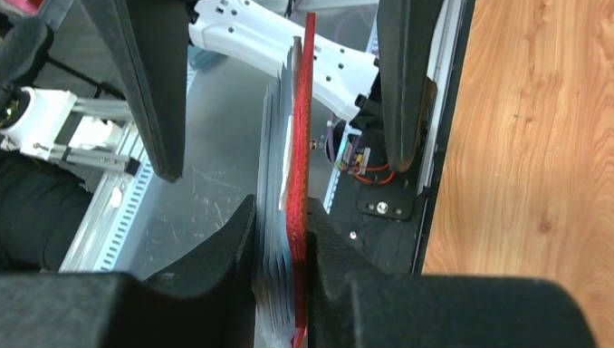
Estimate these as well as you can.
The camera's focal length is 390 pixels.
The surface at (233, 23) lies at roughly 0.379 meters from the camera.
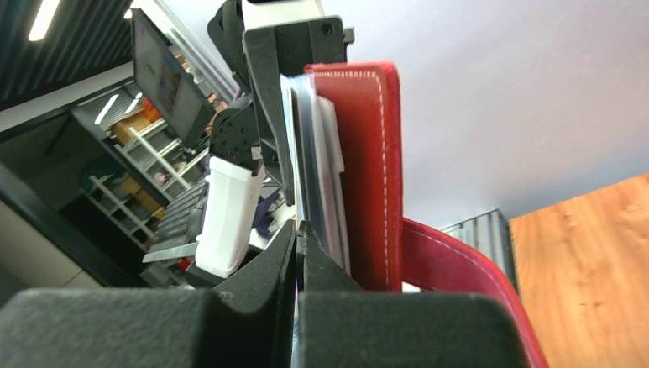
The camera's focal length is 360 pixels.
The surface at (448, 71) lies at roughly 0.601 meters from the camera.
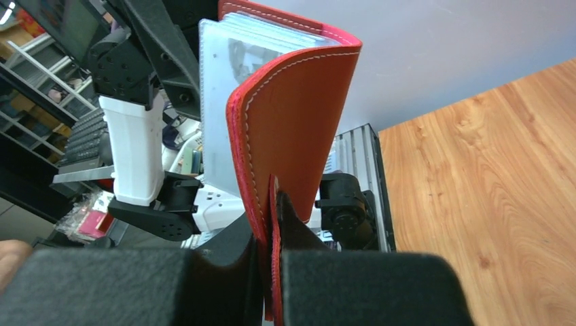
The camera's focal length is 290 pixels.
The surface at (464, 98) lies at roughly 0.634 meters from the camera.
